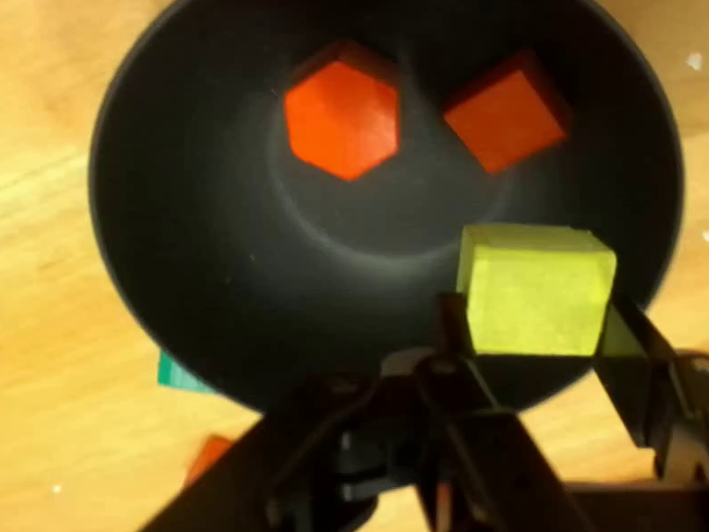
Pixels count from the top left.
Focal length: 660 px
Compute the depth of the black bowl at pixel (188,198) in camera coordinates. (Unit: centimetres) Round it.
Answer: That's 24cm.
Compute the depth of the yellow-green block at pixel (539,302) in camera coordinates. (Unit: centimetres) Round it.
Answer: That's 15cm.
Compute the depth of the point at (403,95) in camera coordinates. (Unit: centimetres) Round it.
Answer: That's 23cm.
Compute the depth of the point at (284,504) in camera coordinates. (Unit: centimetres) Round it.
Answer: That's 9cm.
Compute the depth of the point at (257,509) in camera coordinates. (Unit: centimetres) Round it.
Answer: That's 9cm.
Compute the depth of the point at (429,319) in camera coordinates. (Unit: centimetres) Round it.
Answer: That's 27cm.
